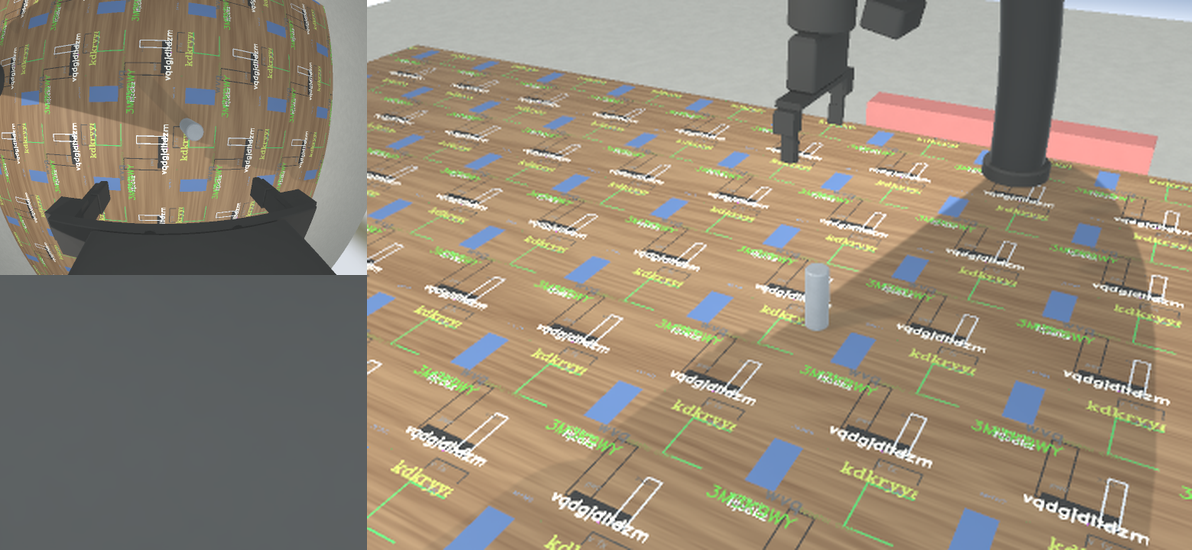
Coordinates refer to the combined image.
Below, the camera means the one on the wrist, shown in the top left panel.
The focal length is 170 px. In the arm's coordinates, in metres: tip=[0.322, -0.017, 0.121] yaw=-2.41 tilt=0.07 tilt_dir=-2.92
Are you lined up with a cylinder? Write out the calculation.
Cylinder: pixel (191, 129)
Spot straight below the gripper: (167, 136)
Offset right in the image ≈ 0.029 m
Offset up in the image ≈ 0.023 m
Image right, in the arm's axes = (cos(yaw), sin(yaw)) = (cos(-2.41), sin(-2.41)) = (-0.744, -0.668)
Image up, in the arm's axes = (-sin(yaw), cos(yaw)) = (0.668, -0.744)
Move = offset right * image right + offset up * image up = 0.029 * (-0.744, -0.668) + 0.023 * (0.668, -0.744) = (-0.006, -0.036) m
Target = tip + move = (0.322, -0.017) + (-0.006, -0.036) = (0.316, -0.053) m
Length of the move = sqrt((-0.006)^2 + (-0.036)^2) = 0.036 m
Lined up (within 0.02 m)? 0.036 >= 0.02, so no
